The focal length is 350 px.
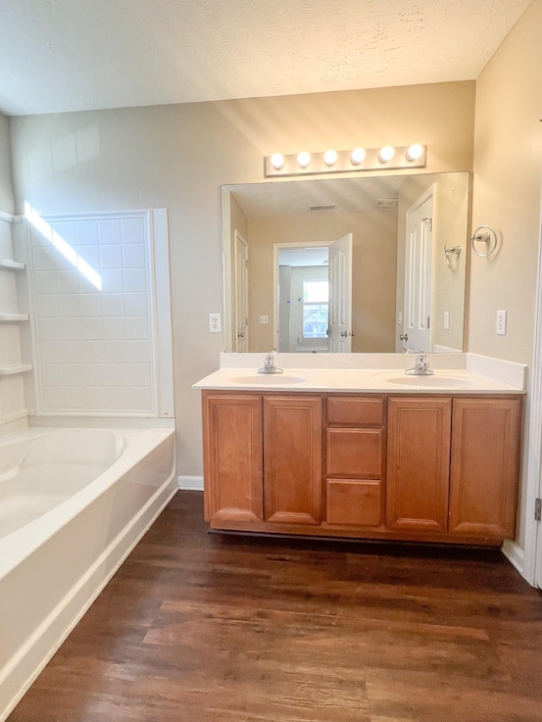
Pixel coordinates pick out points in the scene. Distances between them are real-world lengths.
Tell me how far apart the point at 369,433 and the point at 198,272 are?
4.71 ft

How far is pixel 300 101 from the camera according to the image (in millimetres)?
2062

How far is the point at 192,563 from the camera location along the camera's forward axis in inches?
68.8

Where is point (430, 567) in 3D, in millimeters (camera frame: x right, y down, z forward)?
(760, 980, 1726)

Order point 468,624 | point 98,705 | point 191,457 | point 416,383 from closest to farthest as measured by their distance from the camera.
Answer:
1. point 98,705
2. point 468,624
3. point 416,383
4. point 191,457

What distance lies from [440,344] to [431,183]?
96 cm

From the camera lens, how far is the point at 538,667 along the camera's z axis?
1.24 meters

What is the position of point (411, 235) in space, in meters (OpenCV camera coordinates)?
(0.86, -0.77, 2.13)

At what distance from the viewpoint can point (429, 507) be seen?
1.75m

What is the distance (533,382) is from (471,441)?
37cm

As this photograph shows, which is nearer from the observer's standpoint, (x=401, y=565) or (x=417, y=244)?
(x=401, y=565)

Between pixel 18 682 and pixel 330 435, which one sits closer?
pixel 18 682

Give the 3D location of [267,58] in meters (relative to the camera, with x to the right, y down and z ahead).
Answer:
(-0.02, -1.55, 1.74)

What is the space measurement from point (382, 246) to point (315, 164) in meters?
0.65

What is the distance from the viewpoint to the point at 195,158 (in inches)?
85.7

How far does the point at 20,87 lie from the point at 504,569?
360 cm

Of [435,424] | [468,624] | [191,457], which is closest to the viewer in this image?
[468,624]

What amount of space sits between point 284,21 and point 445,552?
8.65 ft

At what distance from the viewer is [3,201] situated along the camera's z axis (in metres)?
2.25

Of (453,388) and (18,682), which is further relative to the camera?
(453,388)

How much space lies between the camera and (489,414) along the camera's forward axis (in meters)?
1.67

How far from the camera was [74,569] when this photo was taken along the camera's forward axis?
144 centimetres

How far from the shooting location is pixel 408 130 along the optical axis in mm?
2020
